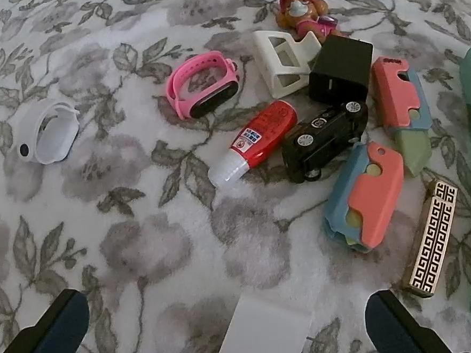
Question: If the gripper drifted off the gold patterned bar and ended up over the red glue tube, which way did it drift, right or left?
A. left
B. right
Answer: A.

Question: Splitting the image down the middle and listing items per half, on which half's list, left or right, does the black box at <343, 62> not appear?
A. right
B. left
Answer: B.

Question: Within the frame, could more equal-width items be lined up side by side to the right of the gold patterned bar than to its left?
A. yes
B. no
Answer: B.

